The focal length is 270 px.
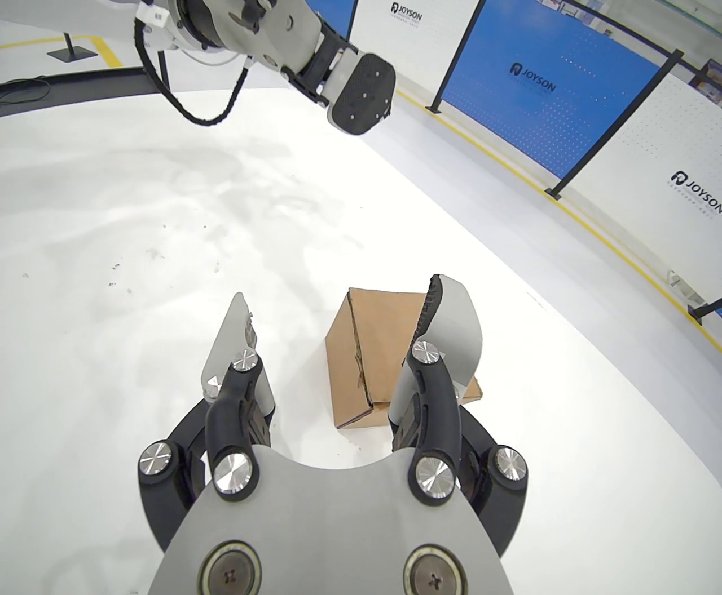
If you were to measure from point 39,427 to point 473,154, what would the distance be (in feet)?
8.895

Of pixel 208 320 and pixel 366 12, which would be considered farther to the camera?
pixel 366 12

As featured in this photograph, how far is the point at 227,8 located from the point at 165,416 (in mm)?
280

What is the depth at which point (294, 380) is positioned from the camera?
0.766ft

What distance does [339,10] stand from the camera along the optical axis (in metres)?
2.669

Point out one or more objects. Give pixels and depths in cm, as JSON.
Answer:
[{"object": "carton", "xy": [372, 360], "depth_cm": 16.8}]

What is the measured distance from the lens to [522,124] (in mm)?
2064

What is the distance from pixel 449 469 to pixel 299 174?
1.355 ft

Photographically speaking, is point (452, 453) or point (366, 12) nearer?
point (452, 453)

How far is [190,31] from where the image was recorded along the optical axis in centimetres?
18.6

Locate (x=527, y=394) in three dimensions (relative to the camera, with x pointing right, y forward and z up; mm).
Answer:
(202, 274, -103)

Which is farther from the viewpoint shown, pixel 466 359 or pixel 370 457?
pixel 370 457

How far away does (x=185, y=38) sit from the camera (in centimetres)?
19.1

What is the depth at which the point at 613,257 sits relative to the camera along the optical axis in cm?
180.0

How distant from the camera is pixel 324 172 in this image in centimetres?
41.3

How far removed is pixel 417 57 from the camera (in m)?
2.421

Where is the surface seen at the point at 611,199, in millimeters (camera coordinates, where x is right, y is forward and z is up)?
(2126, 1857, 761)

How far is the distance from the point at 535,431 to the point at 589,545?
9.8 cm
